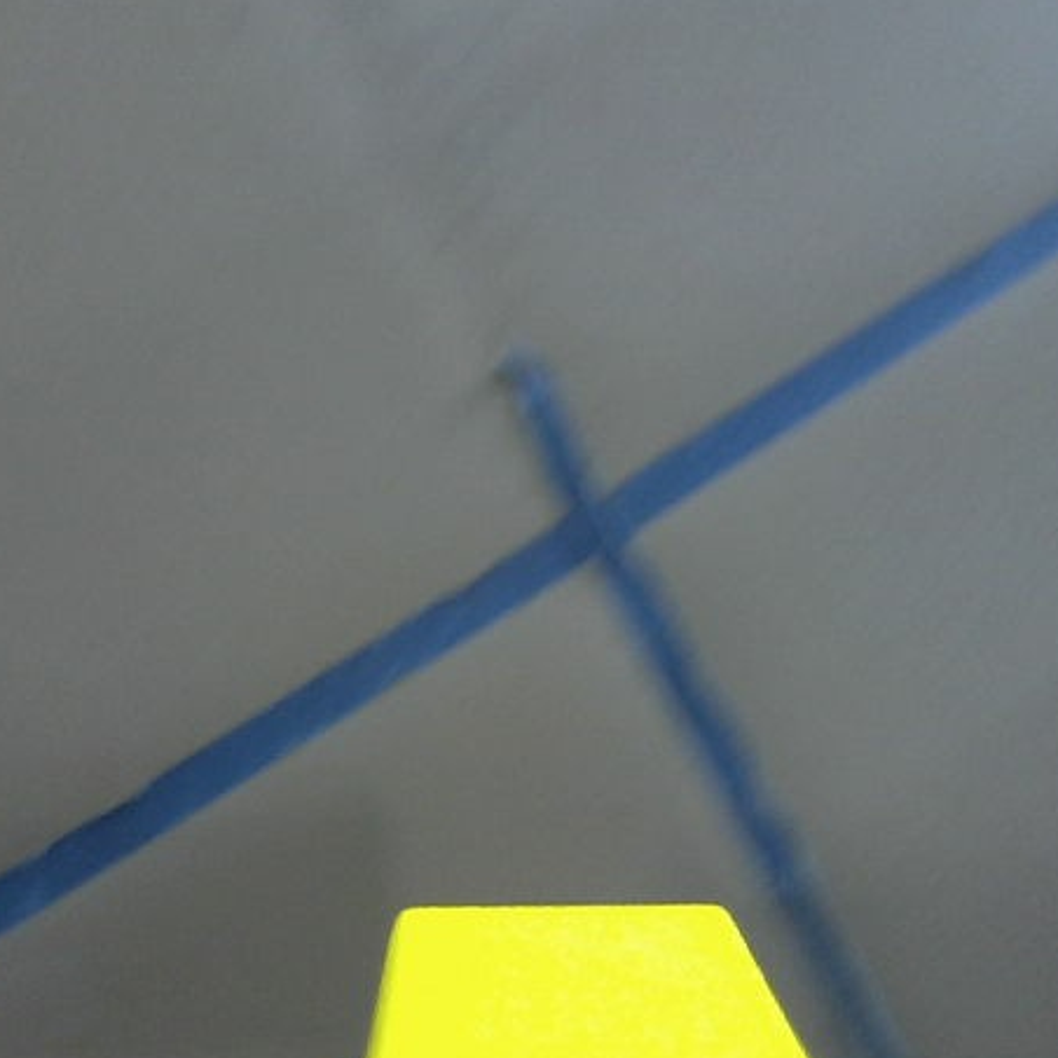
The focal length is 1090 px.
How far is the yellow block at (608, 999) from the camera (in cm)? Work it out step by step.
Physical size ≈ 5.0 cm
Opposite edges: (380, 999), (773, 999)
Size in pixels = 773 − 380 = 393 px
Depth = focal length × physical size ÷ size in pixels = 1090 × 5.0 ÷ 393 = 13.9 cm
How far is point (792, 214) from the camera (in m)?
0.223
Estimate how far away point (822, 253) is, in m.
0.224
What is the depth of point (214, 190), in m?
0.208
